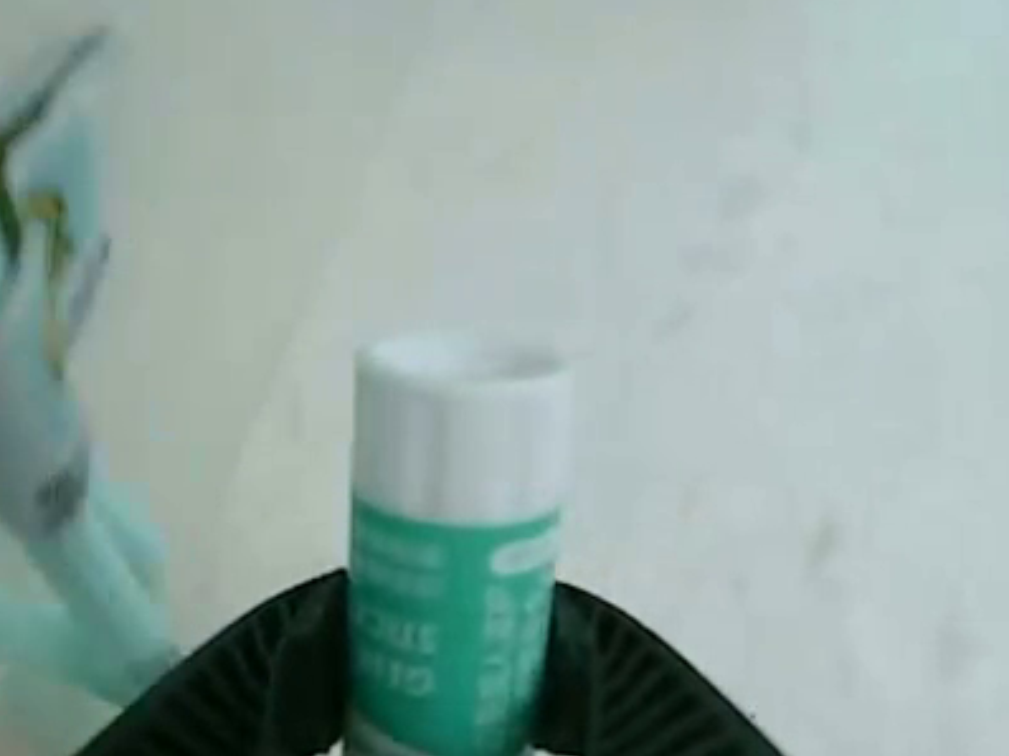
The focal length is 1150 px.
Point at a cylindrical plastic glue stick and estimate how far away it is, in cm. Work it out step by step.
Location: (447, 671)
Edge pixels: (350, 657), (543, 665)
Size in the image = sqrt((543 - 350)^2 + (665 - 657)^2) = 193 px
Actual size ≈ 2.1 cm
Depth = focal length * actual size / size in the image = 1150 * 2.1 / 193 = 12.5 cm
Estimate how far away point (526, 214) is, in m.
0.30
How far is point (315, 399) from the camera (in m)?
0.26
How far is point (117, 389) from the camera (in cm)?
26.2
